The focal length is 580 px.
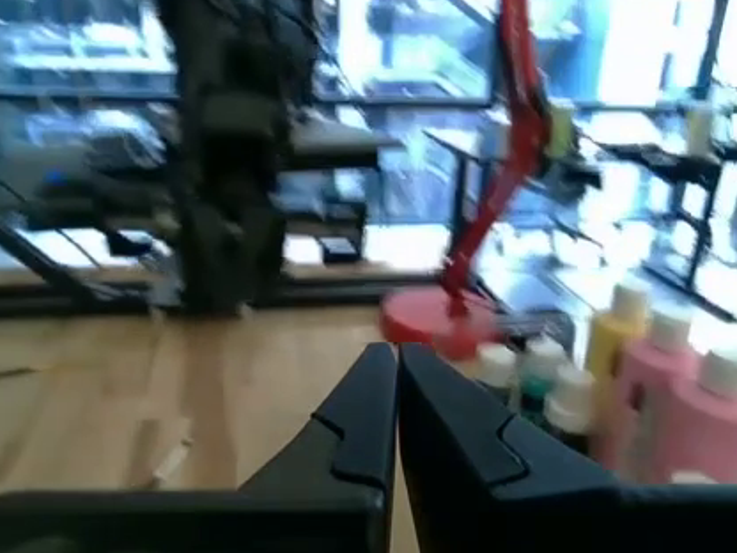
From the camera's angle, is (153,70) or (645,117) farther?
(645,117)

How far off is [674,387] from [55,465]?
448 mm

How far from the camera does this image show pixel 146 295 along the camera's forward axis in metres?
0.72

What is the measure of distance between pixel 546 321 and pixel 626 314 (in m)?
0.27

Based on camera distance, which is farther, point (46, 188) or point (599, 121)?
point (599, 121)

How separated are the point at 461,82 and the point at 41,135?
99.51 inches

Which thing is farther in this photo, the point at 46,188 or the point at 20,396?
the point at 46,188

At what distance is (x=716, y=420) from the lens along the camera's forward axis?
314 mm

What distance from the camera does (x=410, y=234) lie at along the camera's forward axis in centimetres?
353.9

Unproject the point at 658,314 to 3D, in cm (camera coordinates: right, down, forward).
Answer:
(18.2, 2.4, 36.8)

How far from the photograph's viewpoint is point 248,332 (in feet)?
2.22

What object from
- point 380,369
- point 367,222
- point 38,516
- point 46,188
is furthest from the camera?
point 46,188

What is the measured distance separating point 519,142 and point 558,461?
476mm

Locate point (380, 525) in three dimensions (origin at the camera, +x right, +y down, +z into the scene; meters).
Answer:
(0.001, 0.016, 0.036)

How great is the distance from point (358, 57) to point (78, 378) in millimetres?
3108

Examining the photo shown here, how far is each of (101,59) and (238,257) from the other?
3.43 meters

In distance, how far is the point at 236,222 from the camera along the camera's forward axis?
1.250 ft

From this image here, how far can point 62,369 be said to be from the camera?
0.58m

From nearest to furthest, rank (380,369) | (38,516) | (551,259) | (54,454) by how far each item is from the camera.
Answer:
(38,516)
(380,369)
(54,454)
(551,259)

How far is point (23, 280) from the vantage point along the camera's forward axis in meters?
0.74

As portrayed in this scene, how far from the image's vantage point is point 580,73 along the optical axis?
3575mm

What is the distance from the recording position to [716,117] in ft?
8.67

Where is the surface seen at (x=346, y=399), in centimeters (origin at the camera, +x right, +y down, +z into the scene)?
(-0.3, 1.7, 7.8)
